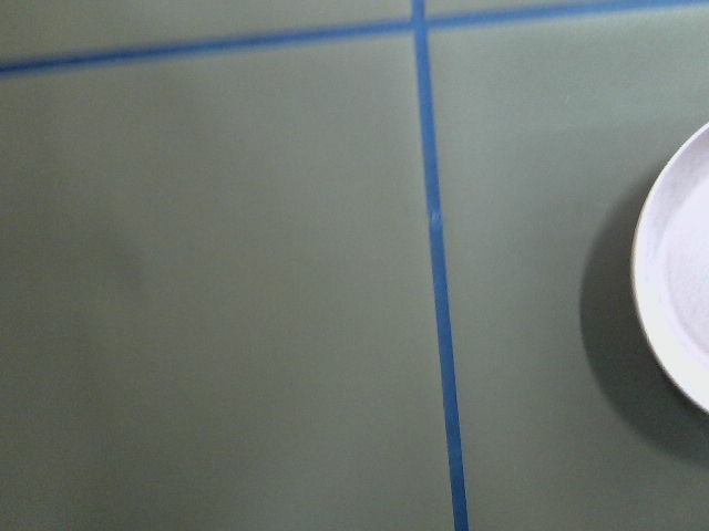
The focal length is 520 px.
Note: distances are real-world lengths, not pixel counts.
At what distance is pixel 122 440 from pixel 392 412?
0.196 metres

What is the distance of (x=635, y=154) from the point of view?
1.180 feet

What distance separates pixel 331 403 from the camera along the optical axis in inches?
14.46

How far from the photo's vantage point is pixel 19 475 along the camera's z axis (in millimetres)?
374

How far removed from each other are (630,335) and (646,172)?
4.55 inches

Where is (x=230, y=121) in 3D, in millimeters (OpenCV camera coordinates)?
(-88, -105, 365)

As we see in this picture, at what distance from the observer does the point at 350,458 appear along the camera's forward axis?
14.46 inches

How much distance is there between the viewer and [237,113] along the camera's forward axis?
365 mm

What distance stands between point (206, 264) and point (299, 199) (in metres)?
0.081

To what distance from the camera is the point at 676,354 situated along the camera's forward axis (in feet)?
1.131

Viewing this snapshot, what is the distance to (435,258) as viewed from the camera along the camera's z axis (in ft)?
1.193

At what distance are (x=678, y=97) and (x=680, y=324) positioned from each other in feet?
0.519

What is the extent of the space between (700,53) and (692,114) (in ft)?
0.140

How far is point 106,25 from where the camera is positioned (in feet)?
1.201

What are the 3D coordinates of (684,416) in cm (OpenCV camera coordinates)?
(23.2, 10.4, 36.1)

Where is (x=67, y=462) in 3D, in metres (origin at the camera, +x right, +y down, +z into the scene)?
(-0.209, 0.142, 0.373)

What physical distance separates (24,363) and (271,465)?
194 millimetres

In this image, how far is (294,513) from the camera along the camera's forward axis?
0.369 meters
